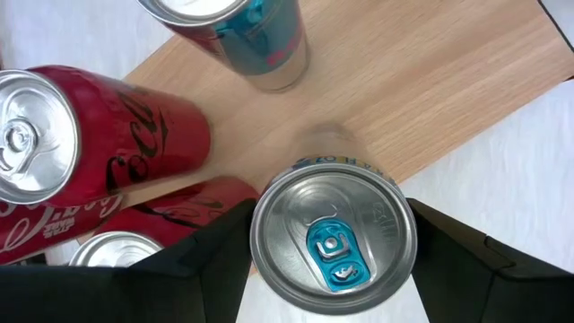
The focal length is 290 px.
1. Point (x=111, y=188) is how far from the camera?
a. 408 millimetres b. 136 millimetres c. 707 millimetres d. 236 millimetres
b.
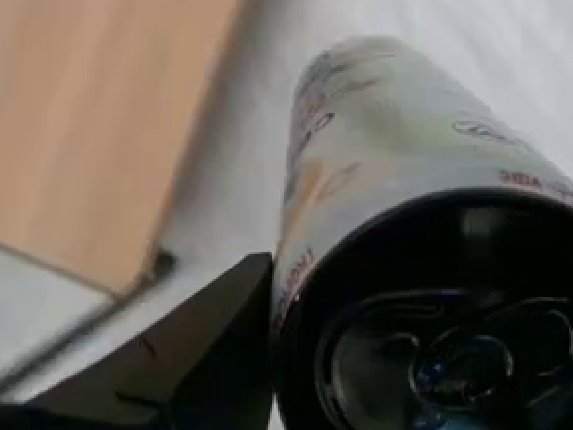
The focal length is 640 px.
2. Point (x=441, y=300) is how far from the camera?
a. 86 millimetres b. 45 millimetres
a.
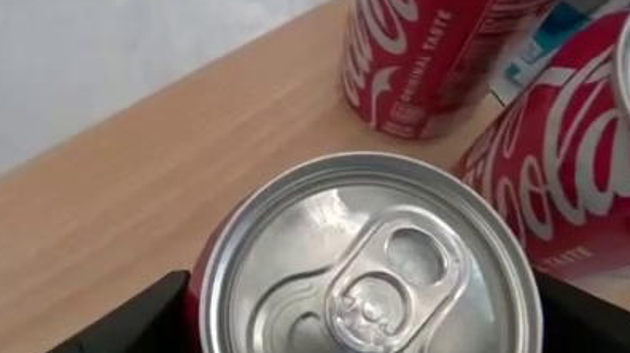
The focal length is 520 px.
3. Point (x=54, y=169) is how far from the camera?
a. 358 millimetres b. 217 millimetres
b.
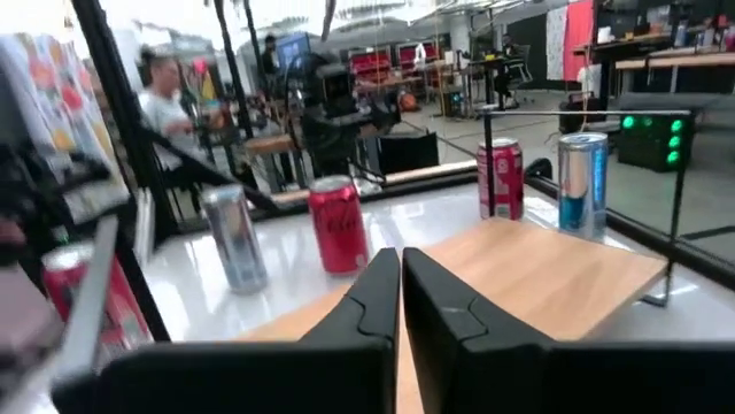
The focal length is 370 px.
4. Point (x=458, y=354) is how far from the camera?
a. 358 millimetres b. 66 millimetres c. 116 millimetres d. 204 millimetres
b.
